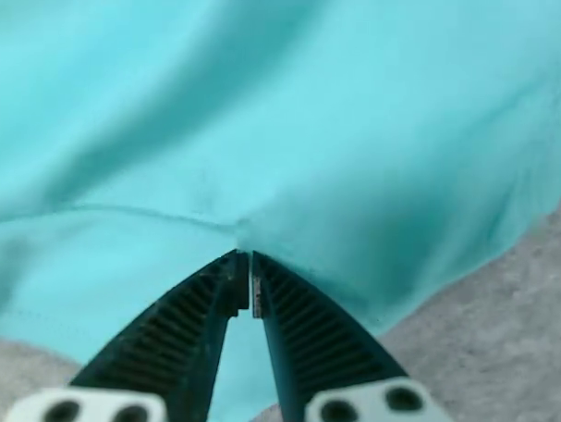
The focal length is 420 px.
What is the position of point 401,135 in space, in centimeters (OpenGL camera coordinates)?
(3.2, 2.0, -11.0)

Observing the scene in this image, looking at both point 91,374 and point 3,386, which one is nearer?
point 91,374

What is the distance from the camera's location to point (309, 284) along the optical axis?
0.375 feet

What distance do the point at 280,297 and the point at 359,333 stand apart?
2.3 centimetres

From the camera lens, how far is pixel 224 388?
0.564 ft

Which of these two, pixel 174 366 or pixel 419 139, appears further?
pixel 419 139

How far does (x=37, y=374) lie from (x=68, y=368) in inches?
0.63

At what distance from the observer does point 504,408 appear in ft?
0.550

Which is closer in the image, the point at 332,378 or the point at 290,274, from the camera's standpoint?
the point at 332,378

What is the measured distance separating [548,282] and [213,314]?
107 mm

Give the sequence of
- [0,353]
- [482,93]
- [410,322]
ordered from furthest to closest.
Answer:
[0,353] → [410,322] → [482,93]

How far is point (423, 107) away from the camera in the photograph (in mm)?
106

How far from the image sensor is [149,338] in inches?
3.64

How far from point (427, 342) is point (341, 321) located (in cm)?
6.9

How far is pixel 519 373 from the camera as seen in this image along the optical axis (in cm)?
15.7

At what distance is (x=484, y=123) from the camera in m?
0.107

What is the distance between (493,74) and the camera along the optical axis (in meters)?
0.100

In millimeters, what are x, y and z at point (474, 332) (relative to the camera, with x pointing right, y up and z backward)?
(68, -42, -149)

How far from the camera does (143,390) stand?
0.079 m

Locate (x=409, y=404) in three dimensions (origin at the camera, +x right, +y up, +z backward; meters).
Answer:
(0.024, -0.036, -0.078)

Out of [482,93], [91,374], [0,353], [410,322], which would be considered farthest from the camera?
[0,353]

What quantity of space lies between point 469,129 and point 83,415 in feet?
0.347
